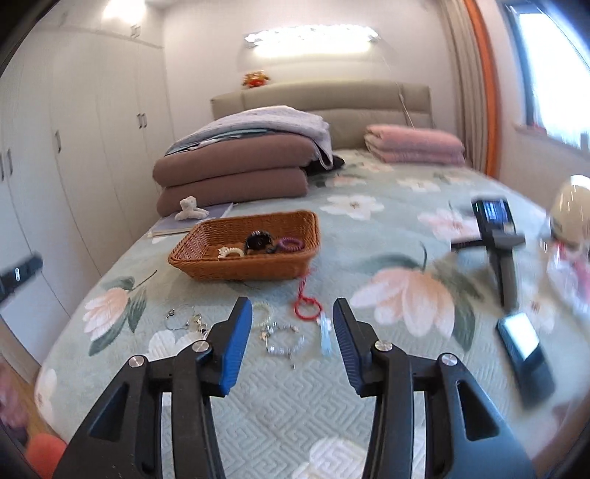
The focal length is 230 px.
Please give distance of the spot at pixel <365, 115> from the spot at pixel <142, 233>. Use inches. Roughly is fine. 77
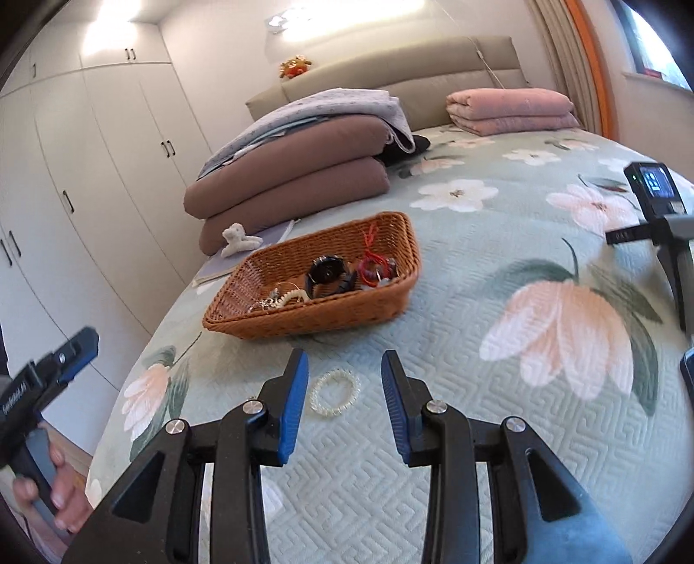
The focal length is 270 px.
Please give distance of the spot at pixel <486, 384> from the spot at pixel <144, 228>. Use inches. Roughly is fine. 63
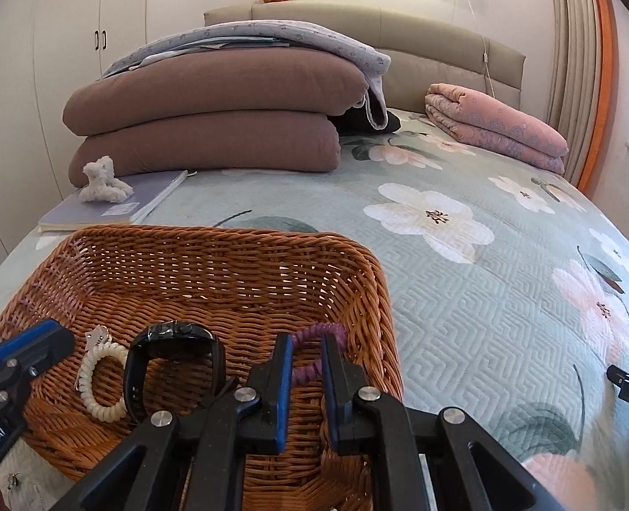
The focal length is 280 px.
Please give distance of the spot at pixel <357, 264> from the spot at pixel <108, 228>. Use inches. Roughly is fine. 9
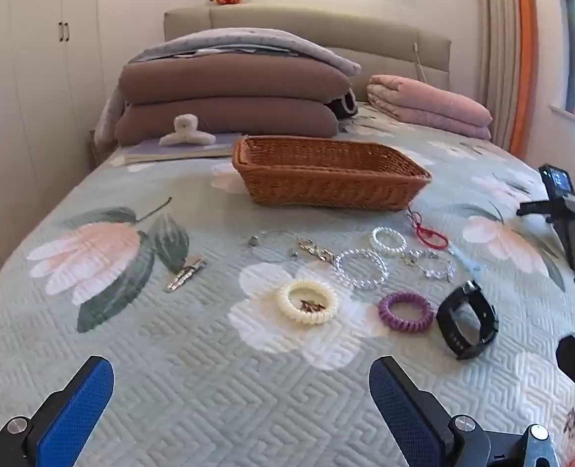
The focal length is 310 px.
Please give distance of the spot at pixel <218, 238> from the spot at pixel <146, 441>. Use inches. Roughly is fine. 10
